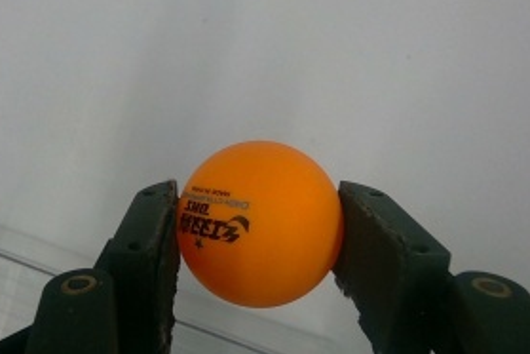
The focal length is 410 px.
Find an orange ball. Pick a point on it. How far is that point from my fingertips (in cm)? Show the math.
Where the fingertips would meet: at (257, 216), depth ≈ 11.4 cm
Orange ball: at (259, 212), depth ≈ 7.5 cm
Ahead = object depth - fingertip depth = 7.5 - 11.4 = -3.9 cm
Right of the fingertips ≈ -0.3 cm
Down from the fingertips ≈ -0.3 cm
Total distance = √(ahead² + right² + down²) = √((-3.9)² + (-0.3)² + (-0.3)²) = 3.9 cm
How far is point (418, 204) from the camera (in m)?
0.229
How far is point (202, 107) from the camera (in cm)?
26.0
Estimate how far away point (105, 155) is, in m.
0.270
